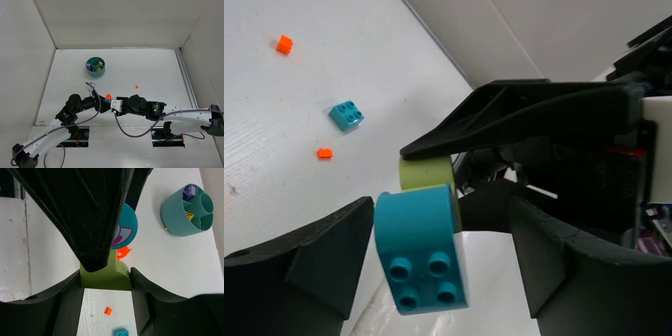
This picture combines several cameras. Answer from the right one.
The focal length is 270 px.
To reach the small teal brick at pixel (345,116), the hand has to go left.
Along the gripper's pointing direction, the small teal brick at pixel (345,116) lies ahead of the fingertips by two hundred ten millimetres.
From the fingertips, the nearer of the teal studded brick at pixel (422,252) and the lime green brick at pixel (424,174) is the lime green brick.
